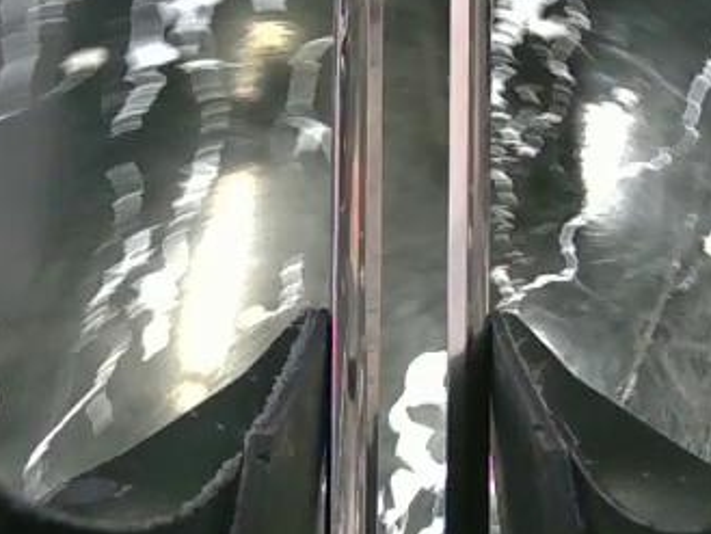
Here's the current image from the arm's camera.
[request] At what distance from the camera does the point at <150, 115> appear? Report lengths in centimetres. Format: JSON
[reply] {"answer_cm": 25.1}
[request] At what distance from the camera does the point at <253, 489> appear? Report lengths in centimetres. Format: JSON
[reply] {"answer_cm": 8.0}
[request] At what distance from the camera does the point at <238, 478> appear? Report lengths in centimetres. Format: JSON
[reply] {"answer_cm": 8.0}
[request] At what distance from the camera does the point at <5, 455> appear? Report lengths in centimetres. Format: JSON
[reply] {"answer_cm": 29.0}
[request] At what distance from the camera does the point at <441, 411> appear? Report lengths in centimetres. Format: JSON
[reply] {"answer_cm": 25.6}
